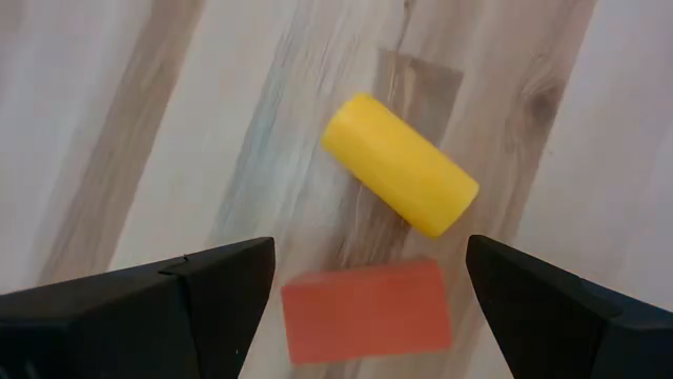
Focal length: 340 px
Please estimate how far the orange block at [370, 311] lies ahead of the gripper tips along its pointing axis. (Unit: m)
0.013 m ahead.
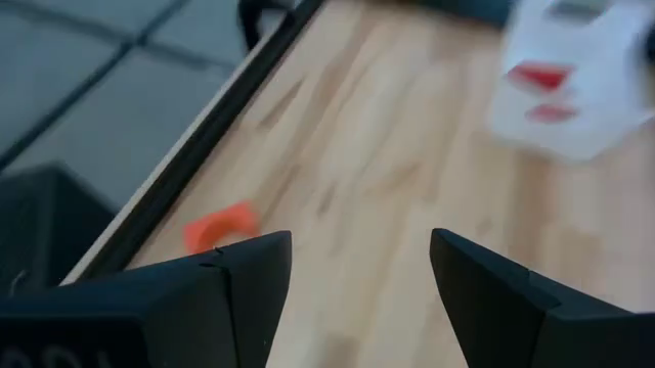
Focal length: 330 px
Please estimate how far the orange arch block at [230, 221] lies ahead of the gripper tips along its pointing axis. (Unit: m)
0.187 m ahead.
